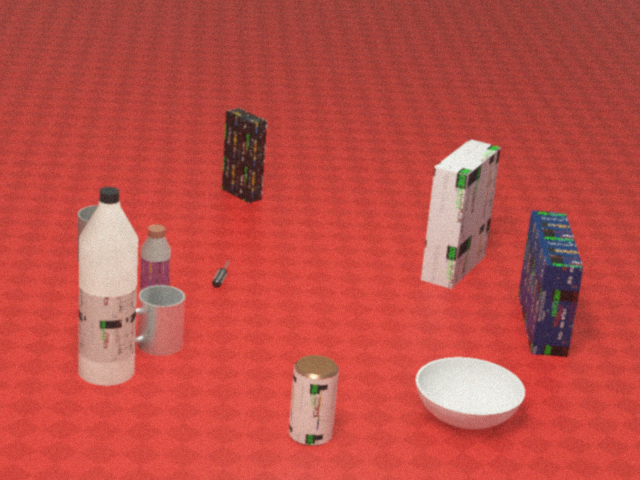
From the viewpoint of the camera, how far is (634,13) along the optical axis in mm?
4446

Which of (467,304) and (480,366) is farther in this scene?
(467,304)

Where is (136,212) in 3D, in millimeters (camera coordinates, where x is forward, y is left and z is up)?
(2774, 363, 54)

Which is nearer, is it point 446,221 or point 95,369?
point 95,369

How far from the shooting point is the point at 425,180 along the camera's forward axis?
9.989 feet

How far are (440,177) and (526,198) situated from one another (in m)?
0.54

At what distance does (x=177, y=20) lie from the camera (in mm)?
3978

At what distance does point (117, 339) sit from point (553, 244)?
758 millimetres

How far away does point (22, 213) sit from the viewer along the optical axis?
8.946 feet

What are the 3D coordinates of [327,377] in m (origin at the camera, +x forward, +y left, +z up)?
(2.024, -0.011, -0.198)

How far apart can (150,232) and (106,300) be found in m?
0.30

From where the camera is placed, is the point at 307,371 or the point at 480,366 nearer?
the point at 307,371

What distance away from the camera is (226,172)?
2884 mm

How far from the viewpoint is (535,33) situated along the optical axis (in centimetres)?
415.0

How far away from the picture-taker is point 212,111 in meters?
3.33

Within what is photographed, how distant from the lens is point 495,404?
2.20 metres

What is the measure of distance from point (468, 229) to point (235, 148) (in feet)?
1.79
